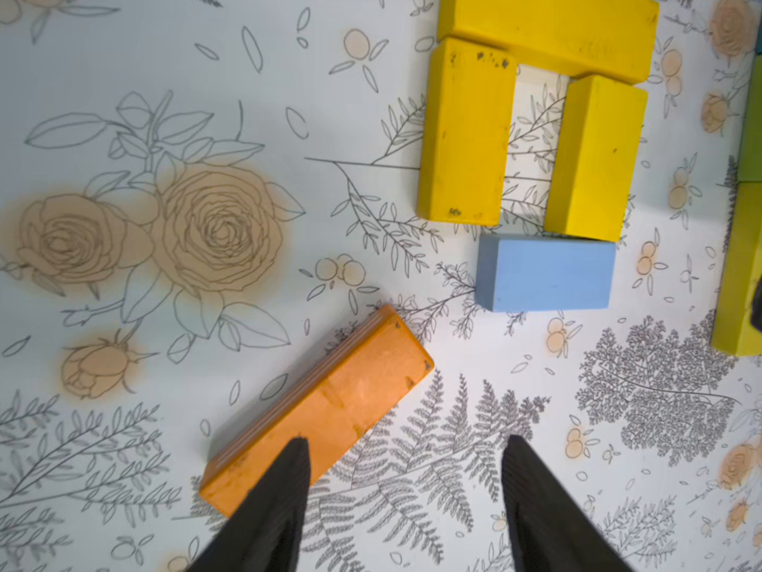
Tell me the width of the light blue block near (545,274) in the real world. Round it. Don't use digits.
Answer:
three centimetres
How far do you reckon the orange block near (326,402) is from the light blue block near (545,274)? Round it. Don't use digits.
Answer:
ten centimetres
